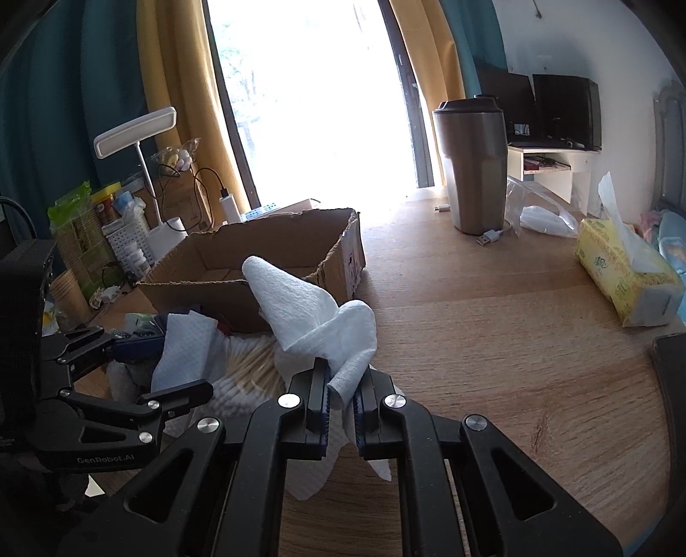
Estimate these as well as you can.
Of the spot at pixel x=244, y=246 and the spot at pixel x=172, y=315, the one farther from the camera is the spot at pixel x=244, y=246.
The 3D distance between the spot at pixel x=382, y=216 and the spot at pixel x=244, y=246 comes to 21.9 centimeters.
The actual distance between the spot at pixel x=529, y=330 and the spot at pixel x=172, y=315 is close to 29.4 centimeters.
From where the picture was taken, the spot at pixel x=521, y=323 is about 17.3 centimeters away.
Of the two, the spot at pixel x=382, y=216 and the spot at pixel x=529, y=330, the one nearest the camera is the spot at pixel x=529, y=330.
